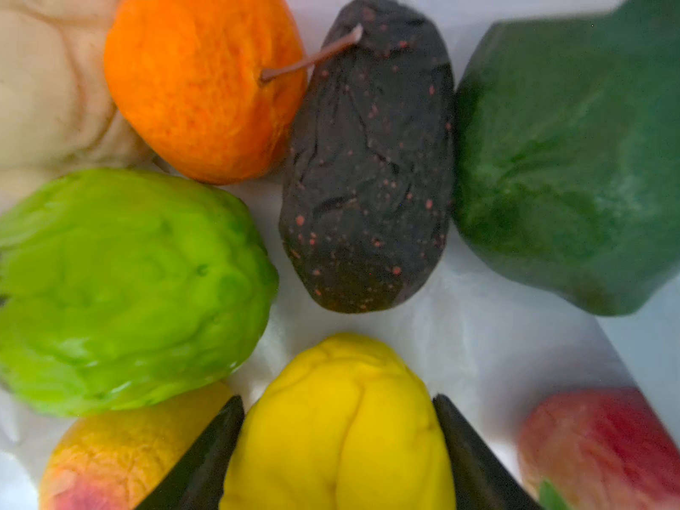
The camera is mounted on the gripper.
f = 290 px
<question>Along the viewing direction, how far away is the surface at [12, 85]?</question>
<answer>around 7.5 centimeters</answer>
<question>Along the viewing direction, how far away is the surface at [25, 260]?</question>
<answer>around 6.1 centimeters</answer>
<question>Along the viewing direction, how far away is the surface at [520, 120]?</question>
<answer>around 6.7 centimeters</answer>
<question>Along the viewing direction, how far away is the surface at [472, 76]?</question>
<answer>around 8.0 centimeters</answer>
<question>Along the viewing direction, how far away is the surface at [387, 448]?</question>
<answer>around 7.0 centimeters</answer>
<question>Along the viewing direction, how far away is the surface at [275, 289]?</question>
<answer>around 10.0 centimeters</answer>
